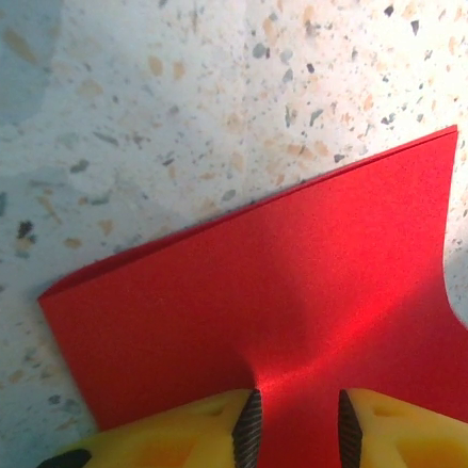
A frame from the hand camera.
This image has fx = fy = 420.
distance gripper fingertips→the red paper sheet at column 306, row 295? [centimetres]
Roughly 2.6 centimetres
